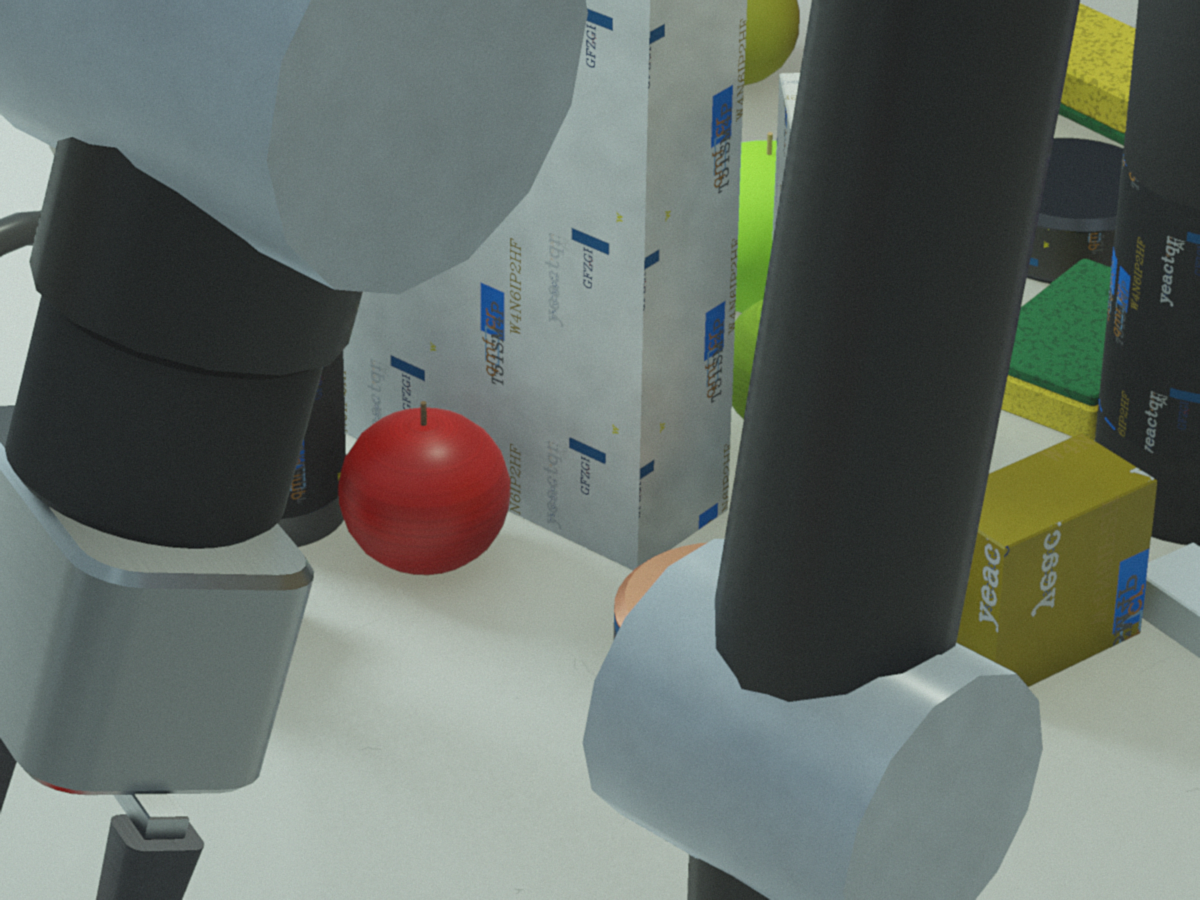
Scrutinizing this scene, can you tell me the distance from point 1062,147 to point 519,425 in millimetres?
358

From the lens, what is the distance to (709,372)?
60.95 inches

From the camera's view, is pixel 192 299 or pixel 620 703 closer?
pixel 192 299

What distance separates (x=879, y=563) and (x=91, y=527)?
0.316 meters

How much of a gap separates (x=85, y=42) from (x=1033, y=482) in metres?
0.742

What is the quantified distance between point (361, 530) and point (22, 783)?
177 millimetres

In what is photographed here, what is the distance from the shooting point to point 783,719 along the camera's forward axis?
1.122 metres

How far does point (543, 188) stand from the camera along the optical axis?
1501mm

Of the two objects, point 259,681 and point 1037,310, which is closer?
point 259,681

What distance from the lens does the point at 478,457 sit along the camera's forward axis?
1.530 metres

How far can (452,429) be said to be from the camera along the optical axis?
153.4 centimetres

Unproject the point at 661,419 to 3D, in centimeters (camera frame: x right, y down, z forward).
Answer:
(2.4, -1.2, 153.2)

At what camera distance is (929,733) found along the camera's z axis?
43.77 inches

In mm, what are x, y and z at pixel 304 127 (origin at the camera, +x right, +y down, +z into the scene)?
(-59, -65, 779)

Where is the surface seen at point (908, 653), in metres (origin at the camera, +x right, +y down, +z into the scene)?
(0.089, 0.059, 1.118)

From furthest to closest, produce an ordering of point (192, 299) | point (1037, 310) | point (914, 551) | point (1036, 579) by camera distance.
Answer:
point (1037, 310) > point (1036, 579) > point (914, 551) > point (192, 299)

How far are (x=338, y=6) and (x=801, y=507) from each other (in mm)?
360

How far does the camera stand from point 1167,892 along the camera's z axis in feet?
4.581

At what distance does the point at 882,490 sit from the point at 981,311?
58 mm

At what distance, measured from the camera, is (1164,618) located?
152.6cm

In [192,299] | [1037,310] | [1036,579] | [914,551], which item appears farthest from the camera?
[1037,310]

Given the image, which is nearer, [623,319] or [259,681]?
[259,681]

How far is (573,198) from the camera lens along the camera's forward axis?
1.492 m
